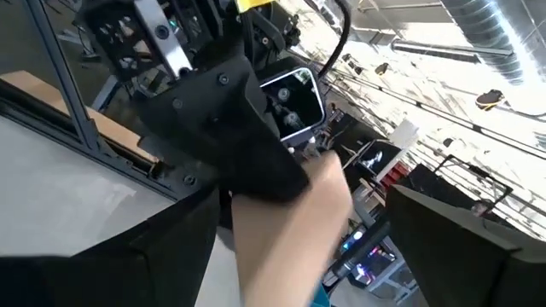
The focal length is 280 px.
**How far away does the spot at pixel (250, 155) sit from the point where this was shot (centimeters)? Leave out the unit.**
10.8

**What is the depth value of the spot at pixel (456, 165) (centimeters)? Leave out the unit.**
370.0

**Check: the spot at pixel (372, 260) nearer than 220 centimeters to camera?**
No.

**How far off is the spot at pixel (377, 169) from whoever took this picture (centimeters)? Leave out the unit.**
441.0

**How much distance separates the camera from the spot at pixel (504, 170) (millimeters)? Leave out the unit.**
3769

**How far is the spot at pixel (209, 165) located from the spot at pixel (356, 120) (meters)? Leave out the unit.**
5.108

